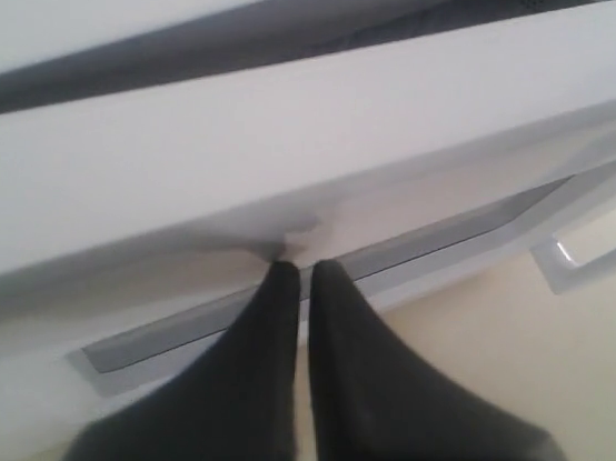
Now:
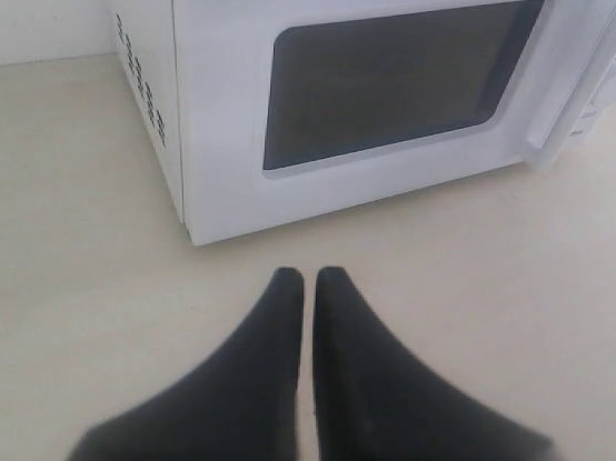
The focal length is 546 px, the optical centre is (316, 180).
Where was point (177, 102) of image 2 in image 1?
out of view
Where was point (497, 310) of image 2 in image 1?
out of view
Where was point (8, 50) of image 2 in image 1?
out of view
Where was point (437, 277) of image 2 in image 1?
hidden
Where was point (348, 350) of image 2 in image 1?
on the gripper
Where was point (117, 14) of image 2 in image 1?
out of view
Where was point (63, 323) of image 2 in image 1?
out of view
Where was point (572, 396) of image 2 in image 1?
out of view
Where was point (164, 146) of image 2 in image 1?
out of view
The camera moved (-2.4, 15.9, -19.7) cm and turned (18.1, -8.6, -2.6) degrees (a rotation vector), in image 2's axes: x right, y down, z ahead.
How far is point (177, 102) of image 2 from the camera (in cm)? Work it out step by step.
Same point in image 1: out of view, so can't triangulate
Depth ≈ 35.7 cm
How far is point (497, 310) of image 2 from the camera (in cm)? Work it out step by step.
Same point in image 1: out of view, so can't triangulate
Depth ≈ 42.2 cm
